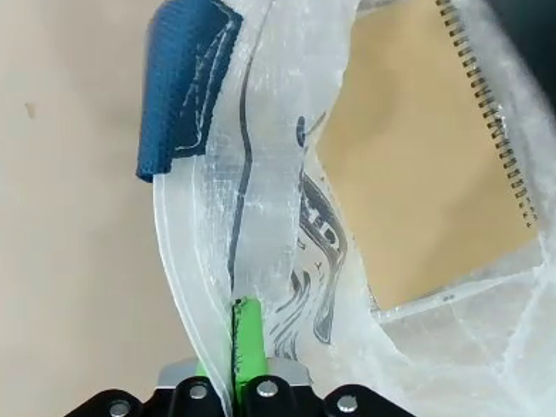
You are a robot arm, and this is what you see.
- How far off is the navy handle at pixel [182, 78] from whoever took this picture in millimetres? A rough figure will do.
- ~119 mm
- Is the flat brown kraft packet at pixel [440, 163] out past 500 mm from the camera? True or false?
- false
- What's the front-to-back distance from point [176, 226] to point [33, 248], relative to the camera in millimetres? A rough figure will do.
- ~247 mm
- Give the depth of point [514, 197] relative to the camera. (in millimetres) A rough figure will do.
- ~388 mm
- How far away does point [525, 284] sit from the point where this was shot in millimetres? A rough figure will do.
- ~401 mm
